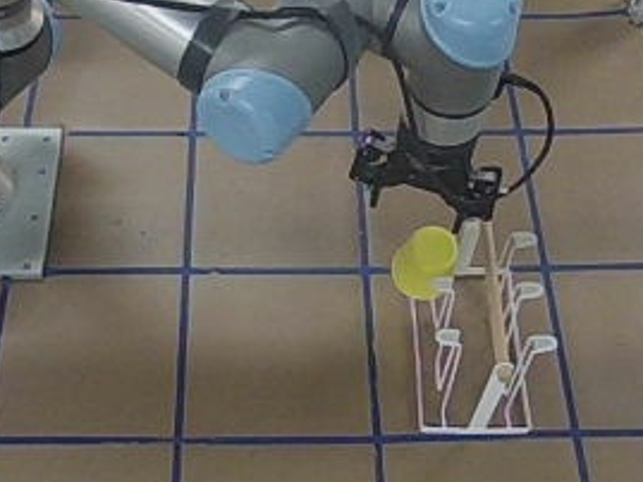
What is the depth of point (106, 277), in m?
1.18
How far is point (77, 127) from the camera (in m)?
1.31
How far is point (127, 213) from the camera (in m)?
1.23
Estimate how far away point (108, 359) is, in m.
1.12
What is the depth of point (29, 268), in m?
1.18
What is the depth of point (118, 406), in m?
1.08
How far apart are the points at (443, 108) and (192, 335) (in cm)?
51.0
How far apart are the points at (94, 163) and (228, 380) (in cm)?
40.2
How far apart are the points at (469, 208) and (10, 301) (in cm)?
61.2
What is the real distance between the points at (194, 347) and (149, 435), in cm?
12.9
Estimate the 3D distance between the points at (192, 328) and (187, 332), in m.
0.009
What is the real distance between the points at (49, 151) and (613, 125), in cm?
82.6
